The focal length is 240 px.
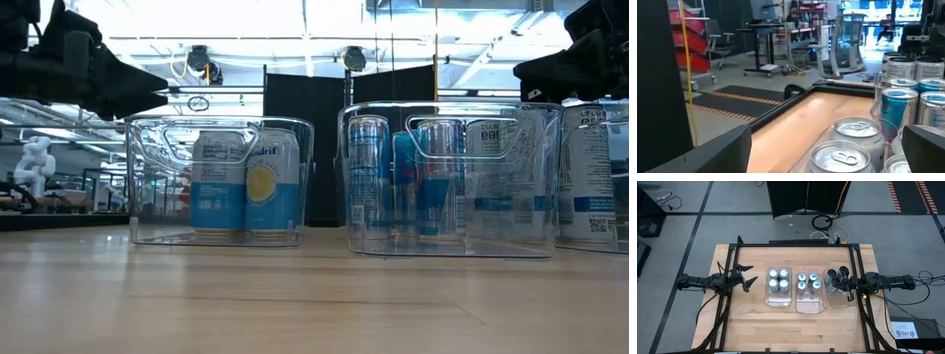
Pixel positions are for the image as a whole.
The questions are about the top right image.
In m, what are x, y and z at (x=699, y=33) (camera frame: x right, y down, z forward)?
(-1.744, -1.017, 4.767)

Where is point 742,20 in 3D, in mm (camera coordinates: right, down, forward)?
(-1100, -1518, 5624)

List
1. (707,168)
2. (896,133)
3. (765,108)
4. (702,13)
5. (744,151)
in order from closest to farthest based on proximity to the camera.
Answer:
(707,168) → (744,151) → (896,133) → (765,108) → (702,13)

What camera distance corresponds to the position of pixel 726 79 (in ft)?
16.284

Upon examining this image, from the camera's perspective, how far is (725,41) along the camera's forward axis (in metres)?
5.295

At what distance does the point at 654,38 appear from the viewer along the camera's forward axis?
1653 mm

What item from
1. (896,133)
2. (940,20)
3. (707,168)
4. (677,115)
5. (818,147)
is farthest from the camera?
(677,115)

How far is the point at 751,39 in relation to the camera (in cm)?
596.3

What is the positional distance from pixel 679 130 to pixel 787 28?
3.555 meters

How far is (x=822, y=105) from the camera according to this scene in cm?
68.2

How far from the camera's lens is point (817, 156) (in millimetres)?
216

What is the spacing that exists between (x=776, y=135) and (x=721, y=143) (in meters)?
0.453

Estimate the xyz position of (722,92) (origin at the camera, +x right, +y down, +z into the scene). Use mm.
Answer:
(-1147, 104, 4146)

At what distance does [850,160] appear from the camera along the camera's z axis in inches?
7.89

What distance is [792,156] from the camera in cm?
44.4

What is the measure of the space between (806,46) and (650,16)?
3688 millimetres

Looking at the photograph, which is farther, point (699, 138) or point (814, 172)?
point (699, 138)

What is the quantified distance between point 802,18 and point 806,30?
1.114 feet

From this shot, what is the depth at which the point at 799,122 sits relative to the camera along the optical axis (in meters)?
0.587

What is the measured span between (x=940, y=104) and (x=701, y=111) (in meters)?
3.350

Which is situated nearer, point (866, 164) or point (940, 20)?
point (866, 164)

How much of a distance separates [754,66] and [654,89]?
3.990 m

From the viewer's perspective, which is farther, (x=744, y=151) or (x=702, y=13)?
(x=702, y=13)
